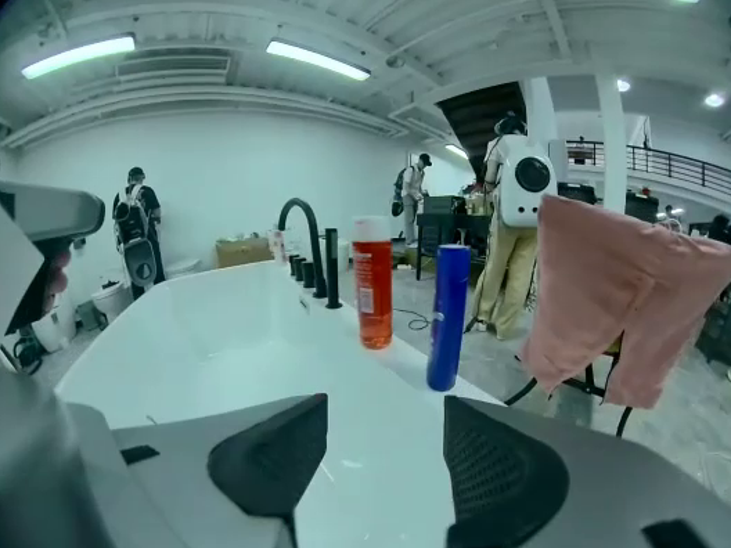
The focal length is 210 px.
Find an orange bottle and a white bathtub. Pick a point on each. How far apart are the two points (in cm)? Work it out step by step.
Orange bottle: pixel (373, 282), depth ≈ 30.7 cm
White bathtub: pixel (218, 343), depth ≈ 96.5 cm
Difference across the image ≈ 95.6 cm
Depth difference = 96.5 − 30.7 = 65.8 cm
Distance = √(difference across the image² + depth difference²) = √(95.6² + 65.8²) = 116.1 cm
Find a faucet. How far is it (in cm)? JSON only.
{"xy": [316, 247], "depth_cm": 56.5}
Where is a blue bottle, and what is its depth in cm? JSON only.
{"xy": [447, 314], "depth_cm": 22.1}
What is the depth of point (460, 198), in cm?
276.2
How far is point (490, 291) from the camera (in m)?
1.404
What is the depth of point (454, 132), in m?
3.074
